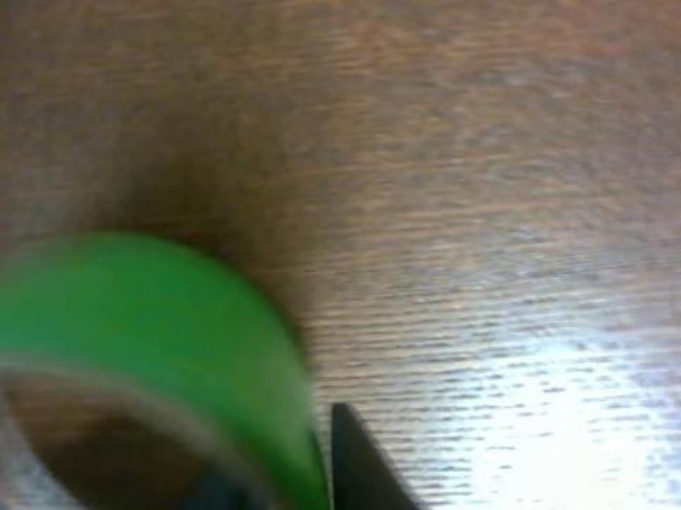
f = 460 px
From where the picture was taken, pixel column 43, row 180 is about 0.098 meters away.
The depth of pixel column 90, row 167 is 0.098 meters.
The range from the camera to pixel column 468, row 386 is 0.111 meters.
